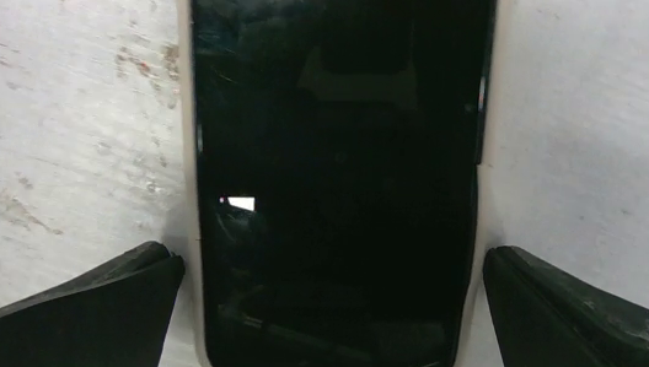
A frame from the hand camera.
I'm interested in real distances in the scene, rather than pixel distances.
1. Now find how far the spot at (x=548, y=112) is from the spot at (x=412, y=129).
About 38 millimetres, straight-line.
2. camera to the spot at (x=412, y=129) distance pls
About 128 millimetres.
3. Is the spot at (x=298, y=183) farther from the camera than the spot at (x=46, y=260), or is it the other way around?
That's the spot at (x=46, y=260).
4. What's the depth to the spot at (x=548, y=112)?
137 millimetres.
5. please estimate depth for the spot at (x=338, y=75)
Approximately 125 millimetres.
